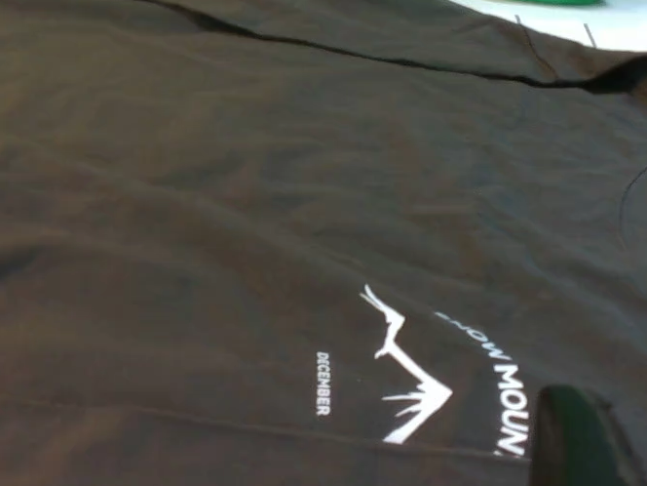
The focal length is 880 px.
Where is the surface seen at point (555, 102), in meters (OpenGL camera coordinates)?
(0.129, 0.078, -0.486)

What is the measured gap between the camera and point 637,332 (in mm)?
348

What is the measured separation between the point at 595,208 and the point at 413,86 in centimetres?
12.6

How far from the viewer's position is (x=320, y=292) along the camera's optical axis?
0.34 meters

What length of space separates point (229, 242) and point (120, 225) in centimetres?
4.3

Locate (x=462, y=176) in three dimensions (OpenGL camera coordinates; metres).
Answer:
(0.066, 0.032, -0.416)

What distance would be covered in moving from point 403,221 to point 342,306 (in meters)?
0.07

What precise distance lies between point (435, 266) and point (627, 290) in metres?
0.08

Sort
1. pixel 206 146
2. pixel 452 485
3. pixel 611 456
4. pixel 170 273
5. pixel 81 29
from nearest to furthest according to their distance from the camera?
1. pixel 611 456
2. pixel 452 485
3. pixel 170 273
4. pixel 206 146
5. pixel 81 29

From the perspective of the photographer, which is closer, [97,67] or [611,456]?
[611,456]

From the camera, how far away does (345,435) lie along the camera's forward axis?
11.39 inches

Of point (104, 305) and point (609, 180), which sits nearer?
point (104, 305)

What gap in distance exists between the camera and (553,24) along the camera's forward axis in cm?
57.5

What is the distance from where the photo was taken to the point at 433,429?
295mm

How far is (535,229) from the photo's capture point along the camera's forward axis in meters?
0.39

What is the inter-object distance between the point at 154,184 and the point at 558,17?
0.34 metres

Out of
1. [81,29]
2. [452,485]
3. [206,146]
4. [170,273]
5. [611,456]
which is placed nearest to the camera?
[611,456]

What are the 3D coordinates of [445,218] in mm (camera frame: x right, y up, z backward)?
(54, 11, -389)

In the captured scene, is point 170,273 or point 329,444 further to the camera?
point 170,273

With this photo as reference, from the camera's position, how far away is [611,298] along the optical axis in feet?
1.19

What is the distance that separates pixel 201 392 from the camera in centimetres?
29.5

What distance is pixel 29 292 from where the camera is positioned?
0.32 m

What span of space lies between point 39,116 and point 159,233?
0.320 ft
